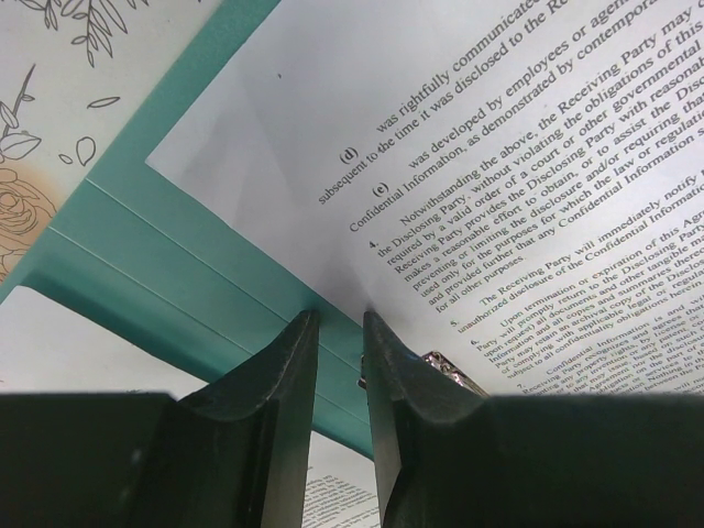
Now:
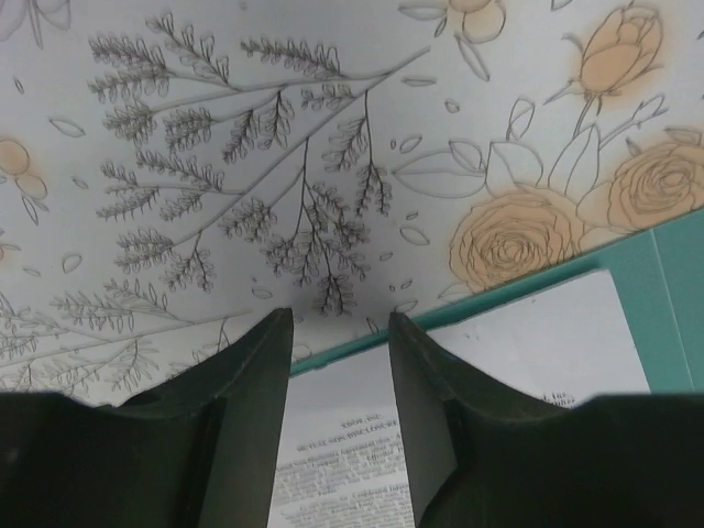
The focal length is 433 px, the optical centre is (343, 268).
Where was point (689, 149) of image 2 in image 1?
out of view
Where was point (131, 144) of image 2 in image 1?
out of view
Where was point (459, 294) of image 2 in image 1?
out of view
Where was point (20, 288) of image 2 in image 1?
out of view
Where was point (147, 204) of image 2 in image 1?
out of view
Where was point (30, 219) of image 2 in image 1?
out of view
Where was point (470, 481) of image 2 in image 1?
on the gripper
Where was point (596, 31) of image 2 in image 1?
out of view
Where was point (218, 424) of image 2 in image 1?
on the gripper
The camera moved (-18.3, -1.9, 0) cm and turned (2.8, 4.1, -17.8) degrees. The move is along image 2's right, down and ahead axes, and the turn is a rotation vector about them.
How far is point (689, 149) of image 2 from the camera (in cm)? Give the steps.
In image 1: out of view, so can't triangulate
Depth by eye ≈ 11.0 cm
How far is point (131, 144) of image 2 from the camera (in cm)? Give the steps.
In image 1: out of view, so can't triangulate
Depth by eye ≈ 12.5 cm
